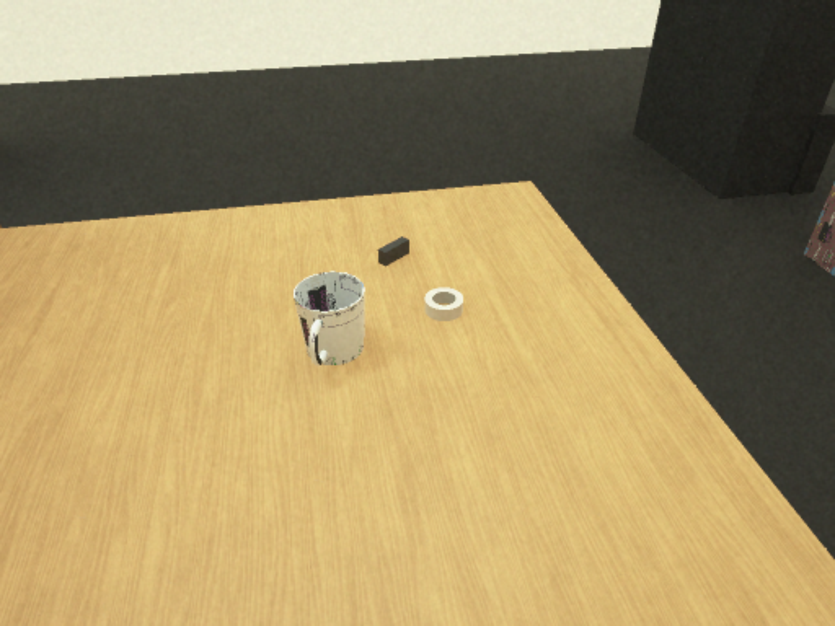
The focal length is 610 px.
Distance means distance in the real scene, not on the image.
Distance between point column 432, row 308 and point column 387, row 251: 149 millimetres
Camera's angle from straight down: 53 deg
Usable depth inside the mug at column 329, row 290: 82 millimetres
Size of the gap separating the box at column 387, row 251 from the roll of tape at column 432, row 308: 112 millimetres
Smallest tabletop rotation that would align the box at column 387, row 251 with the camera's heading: 43 deg
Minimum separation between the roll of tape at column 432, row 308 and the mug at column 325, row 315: 96 millimetres
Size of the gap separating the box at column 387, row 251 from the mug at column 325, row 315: 157 millimetres
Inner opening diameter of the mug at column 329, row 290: 81 millimetres
